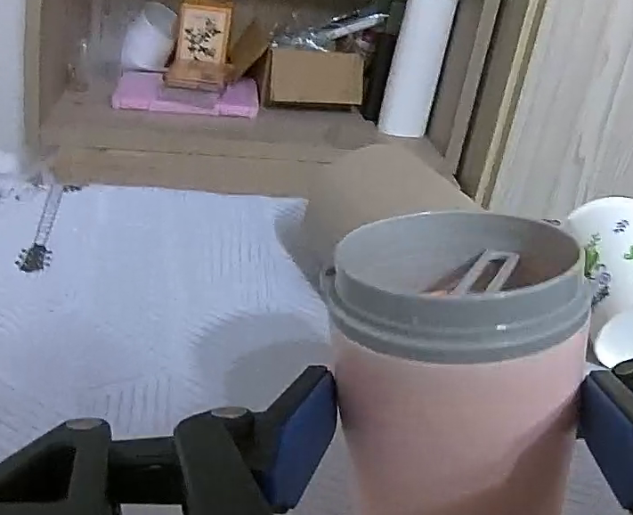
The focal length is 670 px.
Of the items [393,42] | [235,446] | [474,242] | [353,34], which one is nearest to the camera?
[235,446]

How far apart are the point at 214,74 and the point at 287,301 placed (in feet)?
1.656

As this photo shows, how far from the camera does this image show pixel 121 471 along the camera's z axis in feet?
0.313

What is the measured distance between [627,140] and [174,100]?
525 millimetres

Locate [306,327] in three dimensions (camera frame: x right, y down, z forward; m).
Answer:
(-0.005, 0.033, 0.321)

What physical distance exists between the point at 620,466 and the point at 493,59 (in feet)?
2.102

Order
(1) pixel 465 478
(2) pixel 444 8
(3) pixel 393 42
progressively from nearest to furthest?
1. (1) pixel 465 478
2. (2) pixel 444 8
3. (3) pixel 393 42

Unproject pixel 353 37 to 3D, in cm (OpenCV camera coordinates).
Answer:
(4.2, -28.9, 84.6)

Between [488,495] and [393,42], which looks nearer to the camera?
[488,495]

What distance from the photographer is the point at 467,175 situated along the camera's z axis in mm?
738

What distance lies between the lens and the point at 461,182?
2.471ft

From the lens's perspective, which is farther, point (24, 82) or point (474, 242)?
point (24, 82)

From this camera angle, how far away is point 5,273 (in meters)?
0.316

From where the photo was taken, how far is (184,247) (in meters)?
0.362

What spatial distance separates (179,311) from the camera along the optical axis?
0.316m

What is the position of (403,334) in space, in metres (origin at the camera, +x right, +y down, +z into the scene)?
(0.015, 0.013, 0.115)

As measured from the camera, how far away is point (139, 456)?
0.097m

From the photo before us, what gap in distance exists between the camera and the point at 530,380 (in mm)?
113

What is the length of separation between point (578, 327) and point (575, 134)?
24.70 inches

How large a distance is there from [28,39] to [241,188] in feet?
0.912

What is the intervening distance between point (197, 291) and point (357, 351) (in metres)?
0.218

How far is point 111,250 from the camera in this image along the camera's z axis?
0.349 meters

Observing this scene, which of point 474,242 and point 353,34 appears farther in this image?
point 353,34
